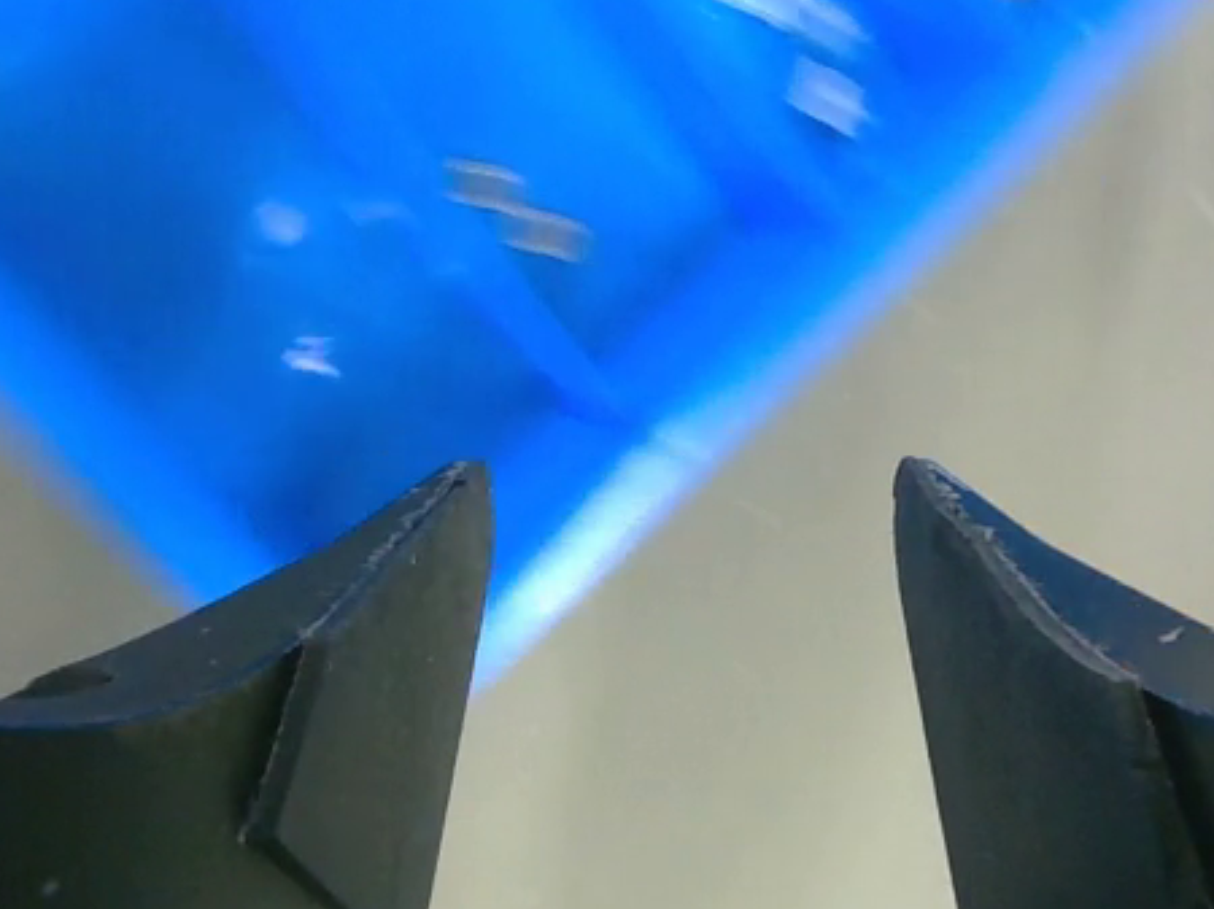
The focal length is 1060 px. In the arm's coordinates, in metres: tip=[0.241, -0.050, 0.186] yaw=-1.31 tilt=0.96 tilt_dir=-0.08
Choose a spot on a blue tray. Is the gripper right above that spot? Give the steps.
Blue tray: at (341, 98)
Going straight down, the gripper lands at: (444, 421)
Offset right in the image ~ -0.029 m
Offset up in the image ~ 0.089 m
Image right, in the arm's axes = (cos(yaw), sin(yaw)) = (cos(-1.31), sin(-1.31)) = (0.258, -0.966)
Image up, in the arm's axes = (-sin(yaw), cos(yaw)) = (0.966, 0.258)
Move = offset right * image right + offset up * image up = -0.029 * (0.258, -0.966) + 0.089 * (0.966, 0.258) = (0.078, 0.051) m
New position = tip + move = (0.241, -0.050) + (0.078, 0.051) = (0.319, 0.001) m
Distance to move = sqrt(0.078**2 + 0.051**2) = 0.093 m
Lined up (within 0.02 m)? 0.093 >= 0.02, so no
